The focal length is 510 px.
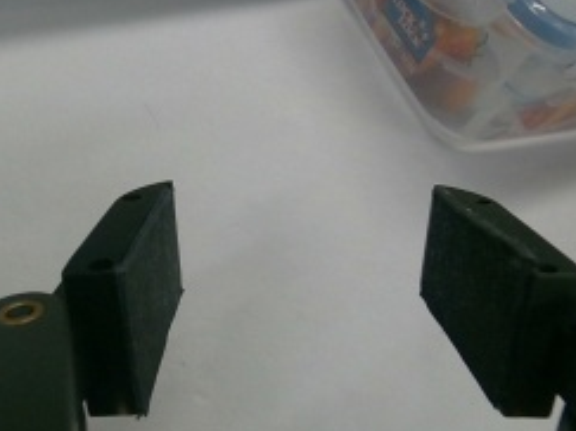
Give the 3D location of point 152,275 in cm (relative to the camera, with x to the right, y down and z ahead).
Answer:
(-2.4, 1.1, 8.8)

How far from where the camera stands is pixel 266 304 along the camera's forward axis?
160mm

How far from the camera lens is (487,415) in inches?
6.38

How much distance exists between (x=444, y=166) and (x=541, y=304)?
15.1 centimetres

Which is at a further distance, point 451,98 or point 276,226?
point 451,98

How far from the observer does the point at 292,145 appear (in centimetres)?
20.0

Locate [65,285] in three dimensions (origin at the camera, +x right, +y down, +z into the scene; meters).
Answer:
(-0.033, 0.010, 0.073)

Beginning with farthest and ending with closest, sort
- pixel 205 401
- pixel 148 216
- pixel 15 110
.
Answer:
pixel 15 110, pixel 205 401, pixel 148 216

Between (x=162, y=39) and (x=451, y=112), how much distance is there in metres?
0.12

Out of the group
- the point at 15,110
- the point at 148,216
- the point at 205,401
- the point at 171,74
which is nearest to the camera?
the point at 148,216

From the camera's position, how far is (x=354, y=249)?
7.23 inches

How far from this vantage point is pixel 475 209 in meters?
0.10

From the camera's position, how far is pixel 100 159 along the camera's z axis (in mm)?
167

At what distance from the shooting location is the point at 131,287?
0.08 meters

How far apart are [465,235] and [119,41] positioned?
15.7cm

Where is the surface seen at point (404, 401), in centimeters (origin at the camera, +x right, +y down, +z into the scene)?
(3.5, 5.7, 15.7)

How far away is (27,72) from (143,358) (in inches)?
5.34

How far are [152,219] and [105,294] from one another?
2.1 centimetres

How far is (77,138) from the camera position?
0.17 meters

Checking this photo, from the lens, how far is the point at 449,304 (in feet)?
0.33

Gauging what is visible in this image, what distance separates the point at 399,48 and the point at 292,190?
95 millimetres

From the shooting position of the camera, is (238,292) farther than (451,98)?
No

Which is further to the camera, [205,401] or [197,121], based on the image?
[197,121]
